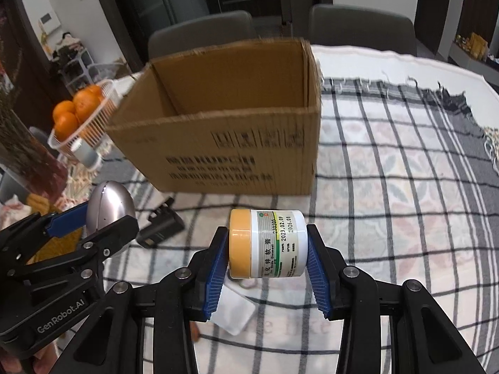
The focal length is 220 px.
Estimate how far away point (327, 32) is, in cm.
53.3
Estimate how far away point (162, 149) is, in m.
0.212
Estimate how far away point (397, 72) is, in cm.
43.6
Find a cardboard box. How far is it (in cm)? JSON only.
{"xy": [229, 118], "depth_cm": 16.9}
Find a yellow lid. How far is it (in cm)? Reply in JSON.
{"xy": [239, 223], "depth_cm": 10.6}
